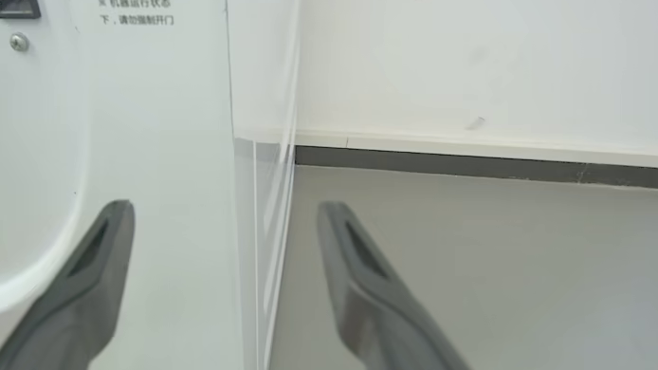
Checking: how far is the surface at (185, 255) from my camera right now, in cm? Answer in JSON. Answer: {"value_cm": 24.2}
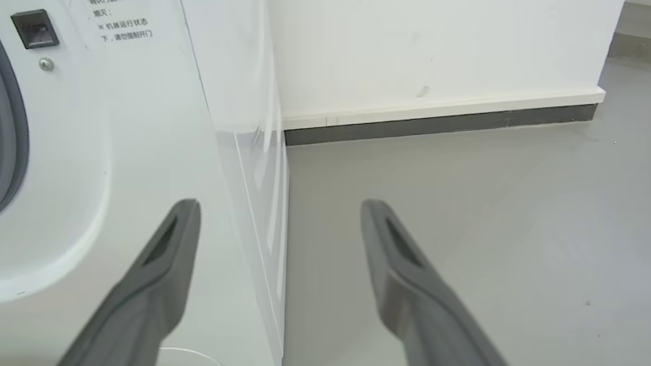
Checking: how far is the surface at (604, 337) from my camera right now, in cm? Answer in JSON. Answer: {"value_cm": 57.7}
